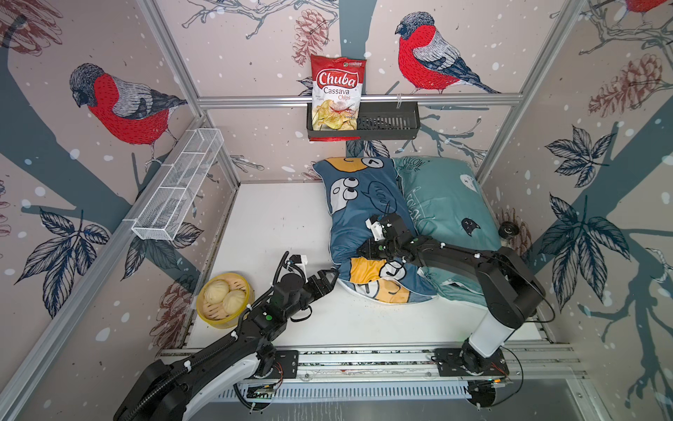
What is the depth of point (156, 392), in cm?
41.1
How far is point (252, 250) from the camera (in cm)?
101.0
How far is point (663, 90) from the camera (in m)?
0.528
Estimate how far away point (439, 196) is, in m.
0.948
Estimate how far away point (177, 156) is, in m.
0.812
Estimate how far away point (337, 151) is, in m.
1.170
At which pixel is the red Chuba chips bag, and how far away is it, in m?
(338, 82), 0.844 m
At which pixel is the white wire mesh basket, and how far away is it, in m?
(179, 179), 0.813 m
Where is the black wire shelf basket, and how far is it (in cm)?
(377, 121), 108.4 cm
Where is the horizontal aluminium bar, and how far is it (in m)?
(201, 98), 0.943 m
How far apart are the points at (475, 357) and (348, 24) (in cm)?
102.0
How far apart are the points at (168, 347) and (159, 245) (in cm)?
32.6
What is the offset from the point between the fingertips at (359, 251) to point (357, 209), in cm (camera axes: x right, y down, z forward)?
-0.3, -14.6, 4.2
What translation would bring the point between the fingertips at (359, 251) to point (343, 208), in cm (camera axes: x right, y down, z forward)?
-5.4, -15.1, 5.8
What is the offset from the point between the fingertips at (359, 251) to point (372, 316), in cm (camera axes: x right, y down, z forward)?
3.9, 20.3, -6.0
